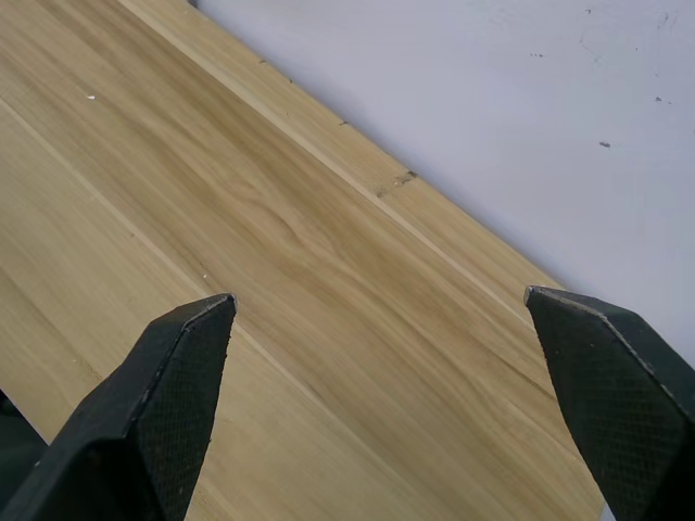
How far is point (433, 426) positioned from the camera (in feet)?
0.801

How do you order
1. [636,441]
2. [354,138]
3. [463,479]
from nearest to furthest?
[636,441]
[463,479]
[354,138]

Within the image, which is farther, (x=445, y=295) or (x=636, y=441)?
(x=445, y=295)

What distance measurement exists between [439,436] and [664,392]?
0.200 metres

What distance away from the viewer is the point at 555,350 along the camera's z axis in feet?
0.292

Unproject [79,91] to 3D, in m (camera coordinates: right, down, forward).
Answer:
(-0.203, -0.126, 0.308)

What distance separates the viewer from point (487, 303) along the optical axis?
0.955ft

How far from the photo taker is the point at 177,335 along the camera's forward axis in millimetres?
71

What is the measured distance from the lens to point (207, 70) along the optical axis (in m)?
0.352

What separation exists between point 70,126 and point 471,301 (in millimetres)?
309

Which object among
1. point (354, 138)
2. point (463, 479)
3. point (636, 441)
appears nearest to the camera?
point (636, 441)

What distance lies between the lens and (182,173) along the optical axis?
0.955ft

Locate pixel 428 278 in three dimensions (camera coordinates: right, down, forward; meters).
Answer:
(0.053, 0.013, 0.291)

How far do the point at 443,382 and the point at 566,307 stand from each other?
183 millimetres

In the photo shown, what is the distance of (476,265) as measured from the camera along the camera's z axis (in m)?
0.307

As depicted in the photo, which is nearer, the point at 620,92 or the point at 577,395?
the point at 577,395

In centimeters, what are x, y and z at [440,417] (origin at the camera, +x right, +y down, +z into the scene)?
(5.2, 9.2, 24.7)

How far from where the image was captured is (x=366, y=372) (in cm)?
25.4

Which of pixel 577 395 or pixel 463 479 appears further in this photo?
pixel 463 479

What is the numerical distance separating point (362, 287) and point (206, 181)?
13.0 centimetres

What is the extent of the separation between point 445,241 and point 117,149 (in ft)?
0.800

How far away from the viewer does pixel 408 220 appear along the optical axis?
0.315m
